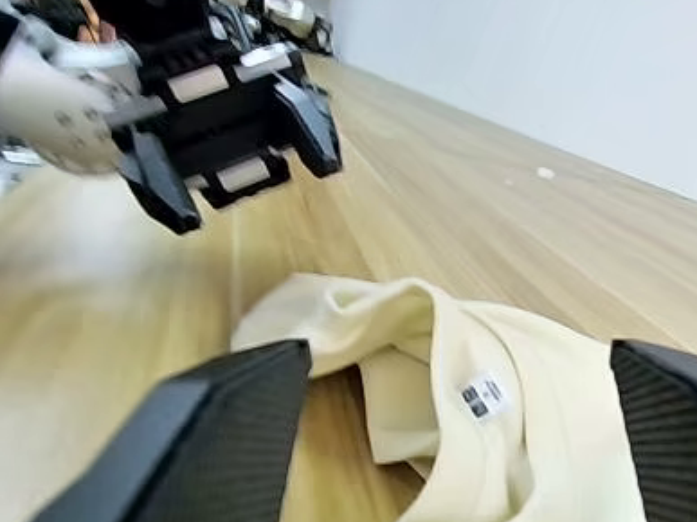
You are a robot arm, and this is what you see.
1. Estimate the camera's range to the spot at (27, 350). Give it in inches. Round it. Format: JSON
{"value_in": 10}
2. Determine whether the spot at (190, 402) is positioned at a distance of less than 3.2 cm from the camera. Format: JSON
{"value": false}
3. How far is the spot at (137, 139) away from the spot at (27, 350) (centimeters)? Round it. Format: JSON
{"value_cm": 11}
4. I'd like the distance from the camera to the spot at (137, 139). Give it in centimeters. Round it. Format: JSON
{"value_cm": 27}
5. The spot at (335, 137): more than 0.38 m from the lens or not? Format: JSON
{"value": false}
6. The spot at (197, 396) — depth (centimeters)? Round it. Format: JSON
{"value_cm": 7}
